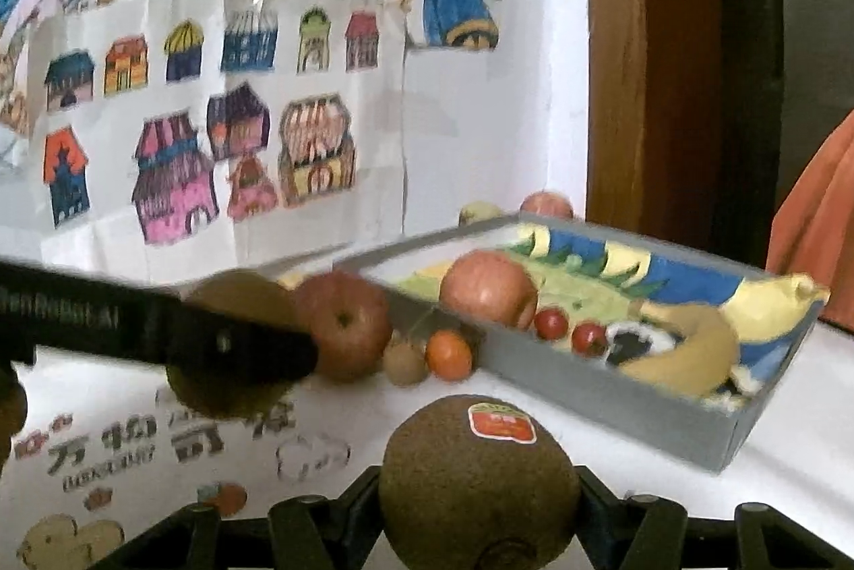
Tell me if the red apple at (485, 285) is wider than 1in. Answer yes or no. -> yes
